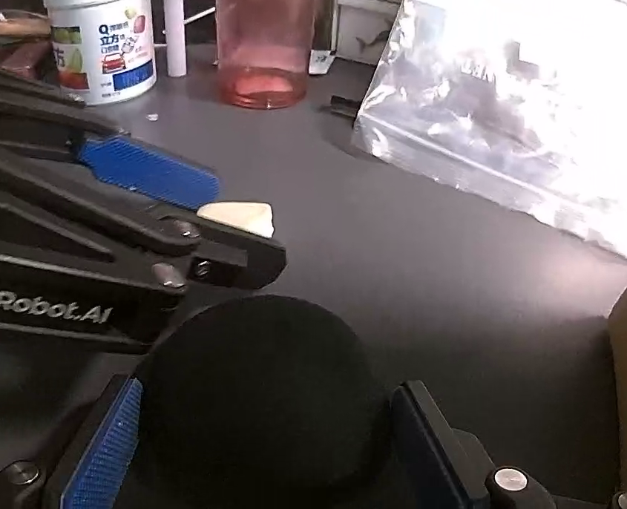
> the camera and the surface at (x=46, y=366) more than 200 millimetres apart?
(a) Yes
(b) No
b
> does the surface at (x=501, y=52) sit further than 440 millimetres away from the lens
(a) No
(b) Yes
a
> Now determine: the surface at (x=566, y=425) or the surface at (x=234, y=116), which is farther from the camera?
(a) the surface at (x=566, y=425)
(b) the surface at (x=234, y=116)
b
> From the camera's point of view, is the surface at (x=422, y=102) more than 300 millimetres away?
(a) No
(b) Yes
a
> Less than 450 millimetres from the camera: is that where the surface at (x=585, y=1) is?
(a) No
(b) Yes
b
> Give me the depth of the surface at (x=454, y=31).
(a) 155 millimetres
(b) 522 millimetres
(c) 232 millimetres
(d) 348 millimetres
c
